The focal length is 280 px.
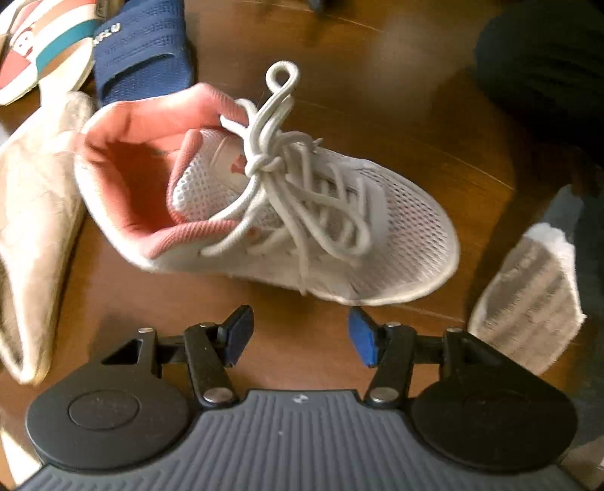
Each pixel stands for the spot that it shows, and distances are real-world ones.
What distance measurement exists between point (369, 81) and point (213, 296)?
0.667 ft

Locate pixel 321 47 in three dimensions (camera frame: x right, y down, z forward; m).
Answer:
(0.016, -0.172, 0.202)

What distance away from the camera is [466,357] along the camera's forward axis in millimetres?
79

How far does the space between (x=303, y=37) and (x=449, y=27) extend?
19.0 centimetres

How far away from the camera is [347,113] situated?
7.60 inches

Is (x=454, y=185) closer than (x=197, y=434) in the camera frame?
No

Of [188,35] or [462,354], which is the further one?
[188,35]

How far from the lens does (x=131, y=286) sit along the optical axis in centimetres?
16.5

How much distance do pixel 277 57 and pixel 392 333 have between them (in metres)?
0.22

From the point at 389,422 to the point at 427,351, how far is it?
4.8 cm

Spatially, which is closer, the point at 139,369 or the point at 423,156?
the point at 139,369

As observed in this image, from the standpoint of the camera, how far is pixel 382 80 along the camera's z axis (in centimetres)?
20.1

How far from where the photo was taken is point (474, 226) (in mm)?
190

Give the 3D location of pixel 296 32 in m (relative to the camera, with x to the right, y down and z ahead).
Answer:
(-0.006, -0.193, 0.203)

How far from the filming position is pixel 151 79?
16.2cm

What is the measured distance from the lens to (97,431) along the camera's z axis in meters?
0.04

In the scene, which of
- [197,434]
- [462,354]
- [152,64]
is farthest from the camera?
[152,64]

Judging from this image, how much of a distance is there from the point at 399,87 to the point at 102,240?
0.26 meters

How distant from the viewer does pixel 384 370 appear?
0.07m

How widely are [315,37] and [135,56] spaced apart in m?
0.15

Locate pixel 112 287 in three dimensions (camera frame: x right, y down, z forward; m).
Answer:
(-0.133, 0.030, 0.163)

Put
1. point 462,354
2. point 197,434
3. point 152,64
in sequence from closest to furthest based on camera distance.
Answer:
point 197,434, point 462,354, point 152,64

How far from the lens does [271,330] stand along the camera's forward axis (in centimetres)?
17.0
